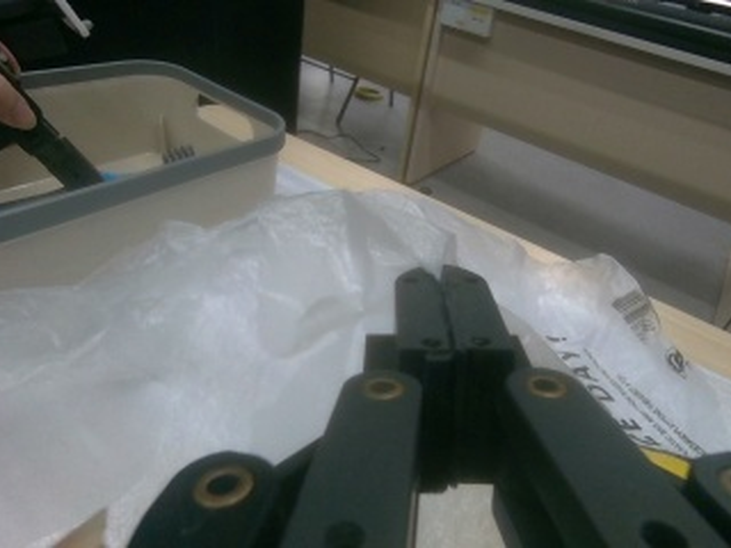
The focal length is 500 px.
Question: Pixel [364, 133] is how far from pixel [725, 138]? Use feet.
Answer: 4.9

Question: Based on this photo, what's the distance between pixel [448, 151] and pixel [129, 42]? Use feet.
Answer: 4.5

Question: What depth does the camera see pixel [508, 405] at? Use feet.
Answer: 0.2

